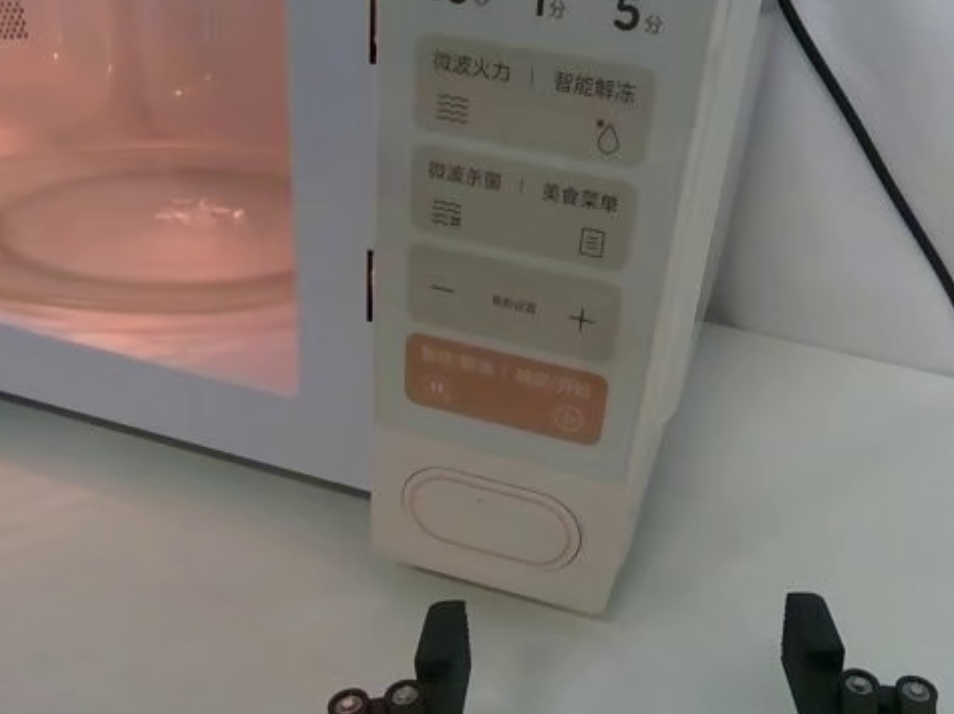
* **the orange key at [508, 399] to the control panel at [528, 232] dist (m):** 0.05
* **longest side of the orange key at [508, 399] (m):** 0.06
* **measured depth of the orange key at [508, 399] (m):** 0.22
